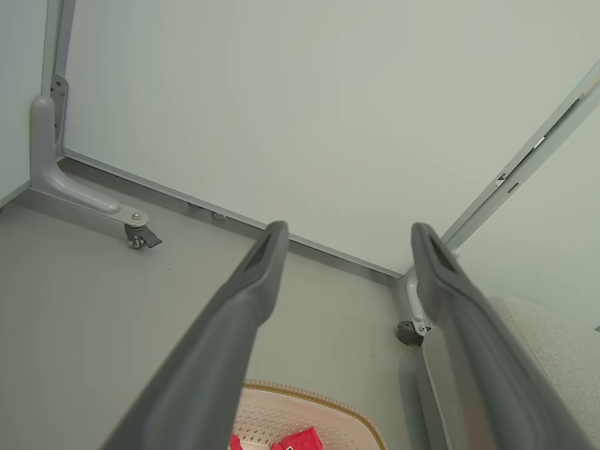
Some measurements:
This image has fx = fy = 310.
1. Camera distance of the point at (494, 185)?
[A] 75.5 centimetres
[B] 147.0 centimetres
A
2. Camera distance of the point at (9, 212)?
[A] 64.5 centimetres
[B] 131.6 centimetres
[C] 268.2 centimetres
A
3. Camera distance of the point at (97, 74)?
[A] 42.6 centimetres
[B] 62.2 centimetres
B
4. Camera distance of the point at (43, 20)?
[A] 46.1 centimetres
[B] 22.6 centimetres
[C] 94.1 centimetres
A
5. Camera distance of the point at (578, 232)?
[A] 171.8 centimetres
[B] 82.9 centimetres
B
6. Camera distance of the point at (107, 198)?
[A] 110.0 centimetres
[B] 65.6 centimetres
B
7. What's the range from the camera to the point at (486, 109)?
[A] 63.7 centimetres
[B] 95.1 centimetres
A
